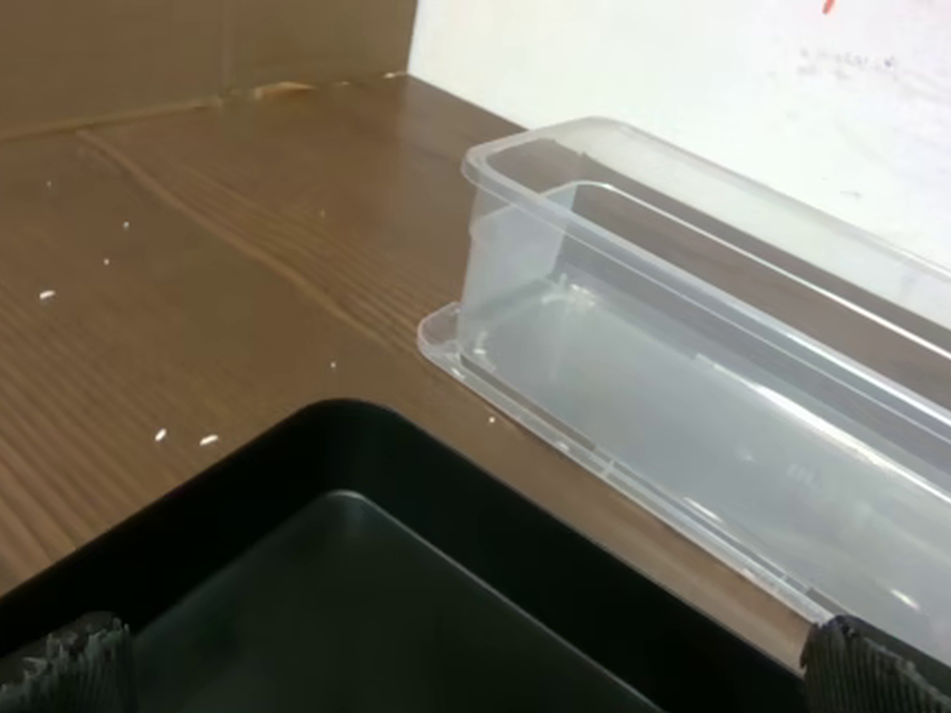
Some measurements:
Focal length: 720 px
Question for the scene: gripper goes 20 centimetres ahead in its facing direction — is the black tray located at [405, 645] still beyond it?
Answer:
no
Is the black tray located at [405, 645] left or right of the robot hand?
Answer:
Should be left.
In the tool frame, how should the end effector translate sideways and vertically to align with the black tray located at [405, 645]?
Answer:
Move 2.1 centimetres left and 10.6 centimetres down.
